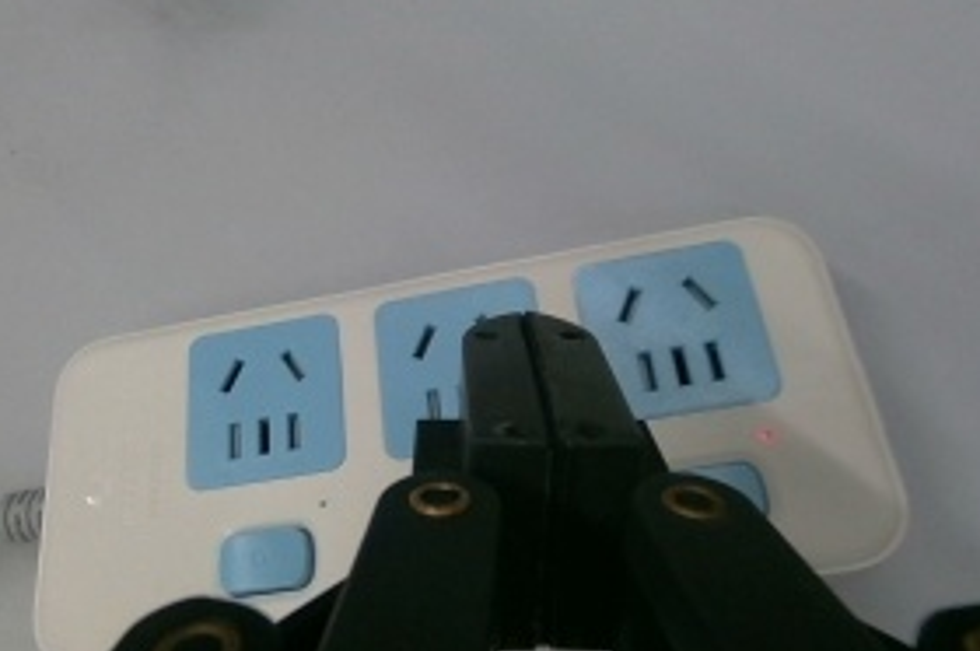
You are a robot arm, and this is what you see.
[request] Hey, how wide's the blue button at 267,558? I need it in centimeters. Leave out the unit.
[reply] 1.1
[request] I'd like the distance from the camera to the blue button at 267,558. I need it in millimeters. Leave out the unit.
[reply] 144
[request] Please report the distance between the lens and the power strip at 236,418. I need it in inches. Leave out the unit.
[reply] 6.2
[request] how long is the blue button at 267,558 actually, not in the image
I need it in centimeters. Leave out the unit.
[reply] 1.8
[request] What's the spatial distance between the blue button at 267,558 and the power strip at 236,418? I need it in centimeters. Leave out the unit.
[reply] 2.9
